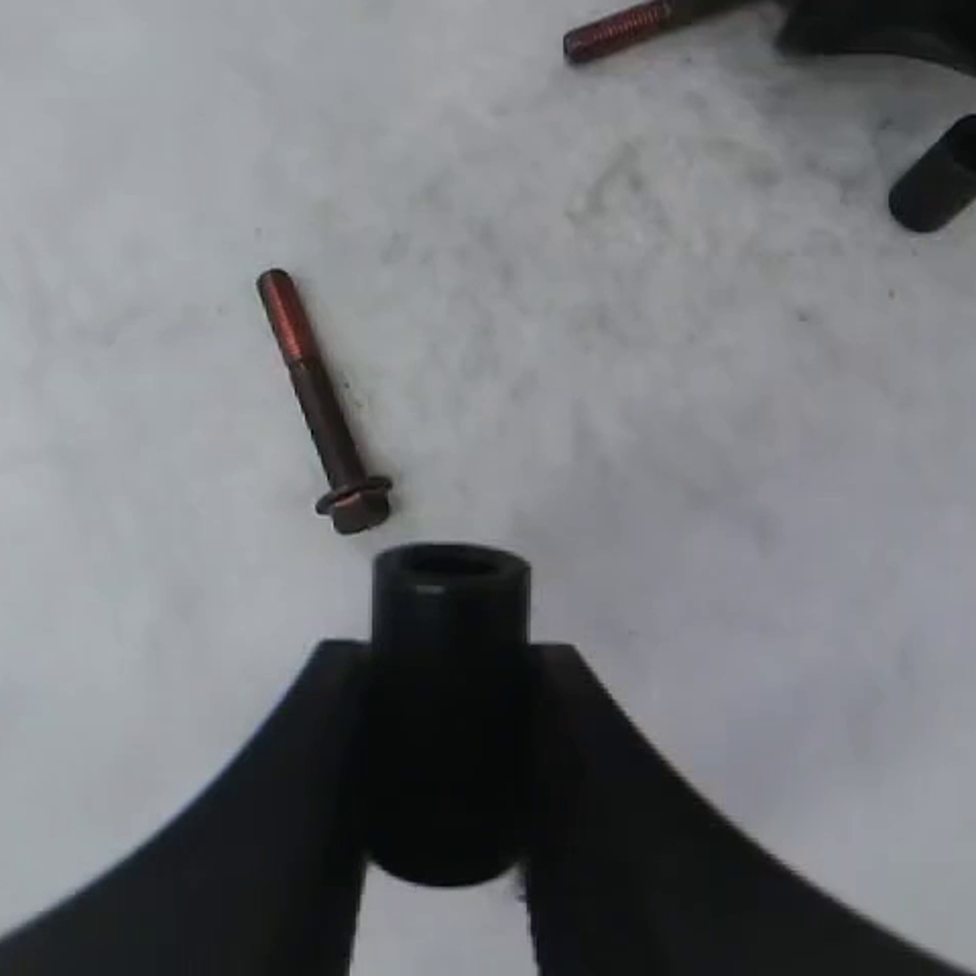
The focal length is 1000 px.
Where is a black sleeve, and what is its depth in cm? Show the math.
Location: (448, 710)
Edges: (437, 885), (458, 546)
Span in the image = sqrt((458 - 437)**2 + (885 - 546)**2) = 340 px
Physical span ~ 3.6 cm
Depth = focal length * physical span / span in the image = 1000 * 3.6 / 340 = 10.6 cm
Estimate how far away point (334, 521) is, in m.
0.256
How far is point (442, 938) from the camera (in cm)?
24.3
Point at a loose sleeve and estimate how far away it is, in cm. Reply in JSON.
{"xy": [954, 169], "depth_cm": 25.3}
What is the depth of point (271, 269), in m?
0.274
